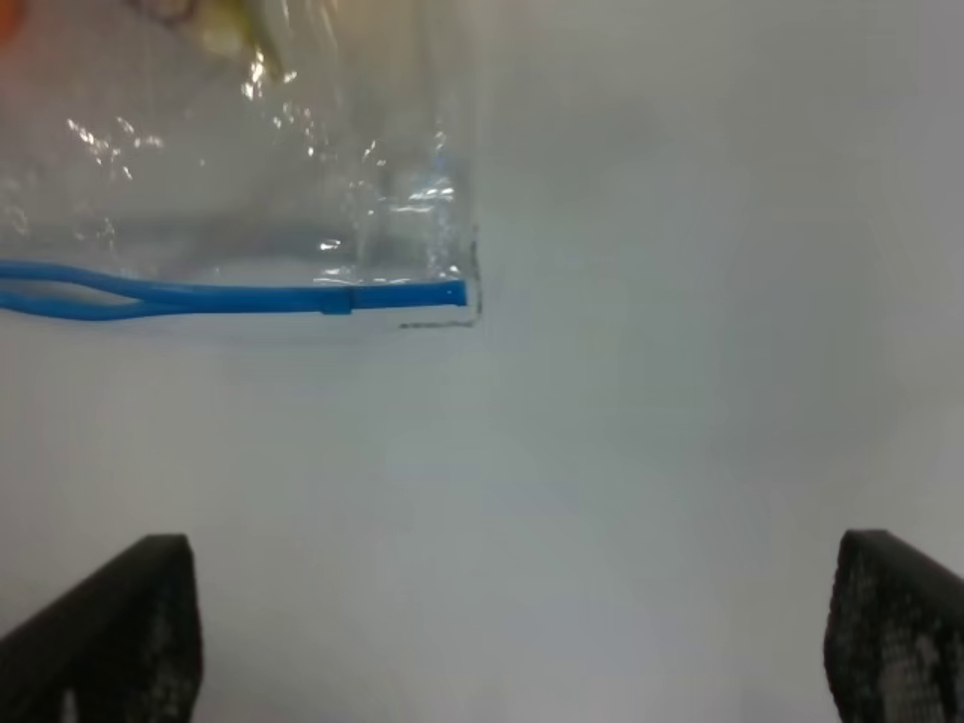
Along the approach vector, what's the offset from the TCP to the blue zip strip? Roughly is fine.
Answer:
~282 mm
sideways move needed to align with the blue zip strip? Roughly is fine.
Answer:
146 mm left
